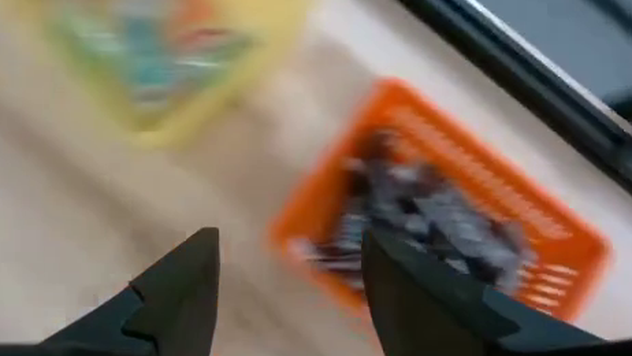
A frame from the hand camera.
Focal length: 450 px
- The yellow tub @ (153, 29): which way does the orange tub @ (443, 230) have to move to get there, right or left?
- left
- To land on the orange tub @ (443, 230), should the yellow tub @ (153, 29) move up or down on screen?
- down
